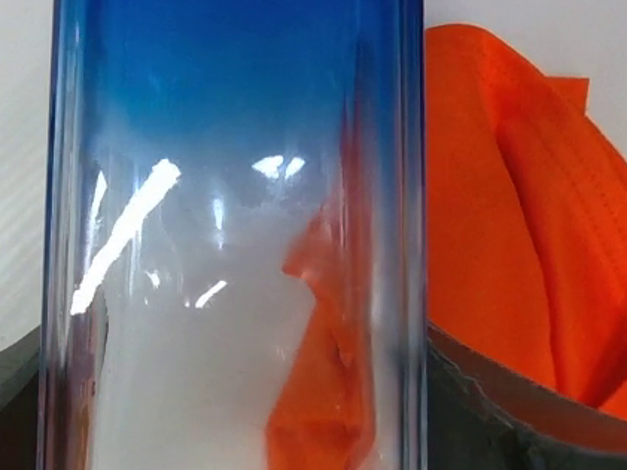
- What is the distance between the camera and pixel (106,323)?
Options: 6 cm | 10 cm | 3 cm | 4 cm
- 10 cm
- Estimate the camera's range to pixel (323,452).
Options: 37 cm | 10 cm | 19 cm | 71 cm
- 10 cm
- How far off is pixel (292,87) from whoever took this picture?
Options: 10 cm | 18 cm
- 10 cm
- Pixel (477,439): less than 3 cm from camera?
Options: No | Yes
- No
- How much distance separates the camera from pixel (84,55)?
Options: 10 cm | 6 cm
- 10 cm
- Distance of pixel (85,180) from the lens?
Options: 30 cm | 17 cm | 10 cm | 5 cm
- 10 cm
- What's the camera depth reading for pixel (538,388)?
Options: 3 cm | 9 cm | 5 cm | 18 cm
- 9 cm
